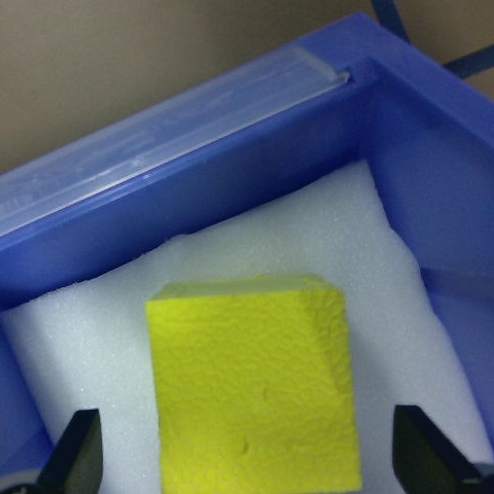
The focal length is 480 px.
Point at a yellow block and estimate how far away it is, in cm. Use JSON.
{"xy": [254, 386], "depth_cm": 14.1}
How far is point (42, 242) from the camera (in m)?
0.176
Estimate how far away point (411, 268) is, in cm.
19.6
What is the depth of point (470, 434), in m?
0.197
